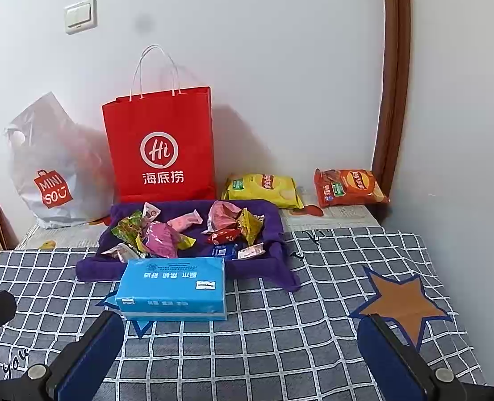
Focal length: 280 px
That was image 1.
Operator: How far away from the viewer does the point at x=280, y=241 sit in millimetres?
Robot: 472 millimetres
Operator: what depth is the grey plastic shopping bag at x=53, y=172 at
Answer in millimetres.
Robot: 501 millimetres
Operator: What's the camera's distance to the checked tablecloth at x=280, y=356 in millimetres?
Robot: 316 millimetres
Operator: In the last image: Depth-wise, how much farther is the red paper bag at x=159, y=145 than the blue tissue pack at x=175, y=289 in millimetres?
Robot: 208 millimetres
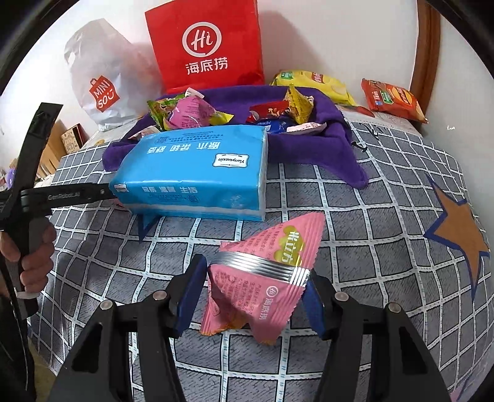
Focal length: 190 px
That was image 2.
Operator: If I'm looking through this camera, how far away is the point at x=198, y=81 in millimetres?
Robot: 338 millimetres
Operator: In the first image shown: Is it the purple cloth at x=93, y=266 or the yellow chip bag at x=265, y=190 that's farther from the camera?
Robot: the yellow chip bag
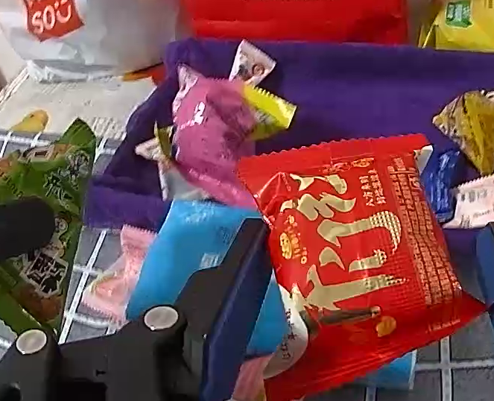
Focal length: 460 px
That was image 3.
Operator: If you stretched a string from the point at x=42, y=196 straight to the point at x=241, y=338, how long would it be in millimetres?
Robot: 110 millimetres
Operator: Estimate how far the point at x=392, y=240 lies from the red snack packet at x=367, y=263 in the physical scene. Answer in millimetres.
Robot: 8 millimetres
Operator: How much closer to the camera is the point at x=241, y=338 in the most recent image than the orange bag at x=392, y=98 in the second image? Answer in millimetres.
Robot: 217 millimetres
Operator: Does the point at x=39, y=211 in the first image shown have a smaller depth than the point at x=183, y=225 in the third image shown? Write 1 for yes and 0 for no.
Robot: 0
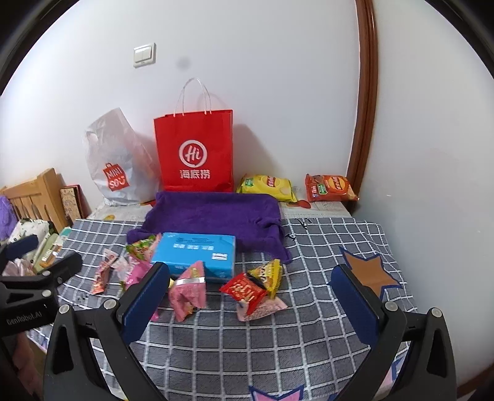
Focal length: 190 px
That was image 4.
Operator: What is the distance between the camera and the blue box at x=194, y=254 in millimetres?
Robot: 328 millimetres
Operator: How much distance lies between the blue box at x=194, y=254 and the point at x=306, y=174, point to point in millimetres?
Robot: 536 millimetres
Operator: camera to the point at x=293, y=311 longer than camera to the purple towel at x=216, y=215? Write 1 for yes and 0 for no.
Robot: 0
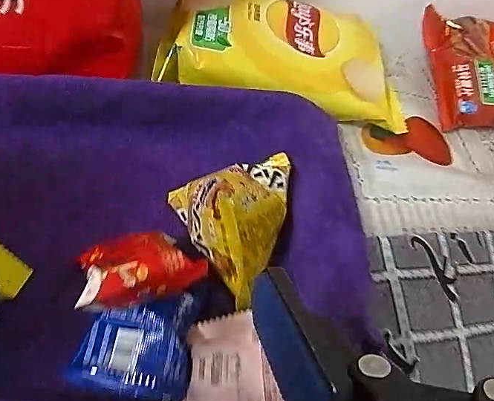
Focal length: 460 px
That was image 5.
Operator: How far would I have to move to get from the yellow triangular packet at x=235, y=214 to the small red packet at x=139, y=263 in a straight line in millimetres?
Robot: 46 millimetres
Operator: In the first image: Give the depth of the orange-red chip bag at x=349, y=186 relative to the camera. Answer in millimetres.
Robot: 678 millimetres
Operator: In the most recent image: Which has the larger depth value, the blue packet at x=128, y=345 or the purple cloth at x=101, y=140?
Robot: the purple cloth
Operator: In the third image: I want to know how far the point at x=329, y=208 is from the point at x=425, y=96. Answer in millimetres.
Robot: 321 millimetres
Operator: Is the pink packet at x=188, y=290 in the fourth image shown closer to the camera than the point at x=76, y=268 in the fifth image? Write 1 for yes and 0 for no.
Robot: 0
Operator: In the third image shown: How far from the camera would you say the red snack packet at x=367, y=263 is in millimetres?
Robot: 98 millimetres
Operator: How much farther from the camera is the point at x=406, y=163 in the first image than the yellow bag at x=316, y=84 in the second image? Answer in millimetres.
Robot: 320 millimetres
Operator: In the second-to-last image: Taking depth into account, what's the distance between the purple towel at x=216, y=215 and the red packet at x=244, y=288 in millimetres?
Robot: 271 millimetres
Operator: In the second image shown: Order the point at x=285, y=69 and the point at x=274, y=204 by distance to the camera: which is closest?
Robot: the point at x=274, y=204
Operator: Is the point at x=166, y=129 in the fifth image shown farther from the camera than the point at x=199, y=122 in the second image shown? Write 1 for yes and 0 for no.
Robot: 1
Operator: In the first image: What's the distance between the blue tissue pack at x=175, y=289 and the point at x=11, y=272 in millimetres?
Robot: 416 millimetres
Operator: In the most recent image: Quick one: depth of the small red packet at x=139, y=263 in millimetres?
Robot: 187 millimetres
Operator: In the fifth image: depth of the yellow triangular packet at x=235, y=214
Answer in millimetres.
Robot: 196 millimetres
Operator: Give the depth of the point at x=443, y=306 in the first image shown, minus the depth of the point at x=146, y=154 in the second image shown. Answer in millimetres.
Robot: 205 millimetres
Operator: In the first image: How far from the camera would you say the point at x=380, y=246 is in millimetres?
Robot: 522 millimetres
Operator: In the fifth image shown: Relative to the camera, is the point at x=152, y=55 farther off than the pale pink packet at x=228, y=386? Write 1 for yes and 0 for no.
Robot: 1
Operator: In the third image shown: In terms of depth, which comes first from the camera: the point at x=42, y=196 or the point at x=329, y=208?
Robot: the point at x=329, y=208
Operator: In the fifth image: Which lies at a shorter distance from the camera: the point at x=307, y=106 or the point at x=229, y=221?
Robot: the point at x=229, y=221
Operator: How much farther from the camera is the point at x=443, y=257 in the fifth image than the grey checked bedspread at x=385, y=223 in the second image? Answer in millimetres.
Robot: 108 millimetres
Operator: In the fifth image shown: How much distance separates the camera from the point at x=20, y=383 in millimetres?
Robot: 180 millimetres
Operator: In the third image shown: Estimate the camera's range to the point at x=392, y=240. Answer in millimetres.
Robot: 100 millimetres
